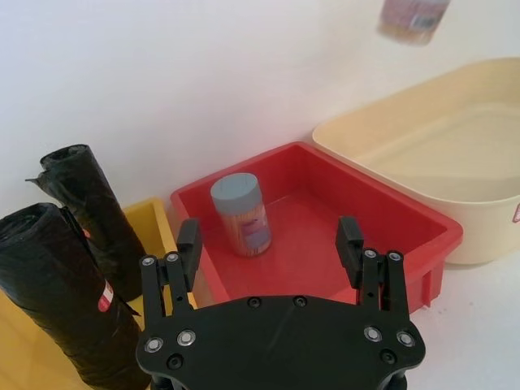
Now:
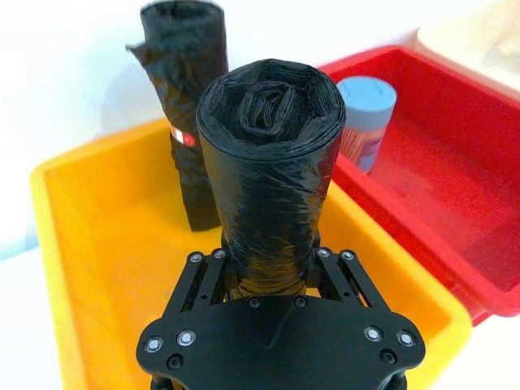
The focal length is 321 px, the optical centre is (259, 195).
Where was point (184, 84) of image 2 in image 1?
[64, 198]
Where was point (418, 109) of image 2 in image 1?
[319, 190]
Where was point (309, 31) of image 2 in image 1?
[202, 145]
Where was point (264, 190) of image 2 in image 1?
moved
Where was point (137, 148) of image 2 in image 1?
hidden
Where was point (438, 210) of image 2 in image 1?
[316, 280]
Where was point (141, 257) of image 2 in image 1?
hidden
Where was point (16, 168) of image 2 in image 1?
out of view
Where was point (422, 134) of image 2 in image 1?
[328, 211]
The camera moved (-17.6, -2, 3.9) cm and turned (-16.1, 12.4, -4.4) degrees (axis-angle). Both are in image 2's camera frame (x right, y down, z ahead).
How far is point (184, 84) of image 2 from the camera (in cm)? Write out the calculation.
Same point in image 1: (64, 198)
Lens distortion: small
With the camera's turn undone = (64, 198) rotated by (16.1, -12.4, 4.4) degrees = (-57, 75)
Parallax in x = -57 - 184 = -241 px
Pixels from centre = -57 - 259 = -316 px
Depth = (focal length * move right - pixels from centre * move ahead) / parallax = (321 * (-17.6) - (-316) * 3.9) / (-241) = (-5649.6 - (-1232.4)) / (-241) = -4417.2 / (-241) = 18.3 cm
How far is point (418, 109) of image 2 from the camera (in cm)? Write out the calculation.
Same point in image 1: (319, 190)
Lens distortion: small
With the camera's turn undone = (319, 190) rotated by (16.1, -12.4, 4.4) degrees = (253, 100)
Parallax in x = 253 - 418 = -165 px
Pixels from centre = 253 - 259 = -6 px
Depth = (focal length * move right - pixels from centre * move ahead) / parallax = (321 * (-17.6) - (-6) * 3.9) / (-165) = (-5649.6 - (-23.4)) / (-165) = -5626.2 / (-165) = 34.1 cm
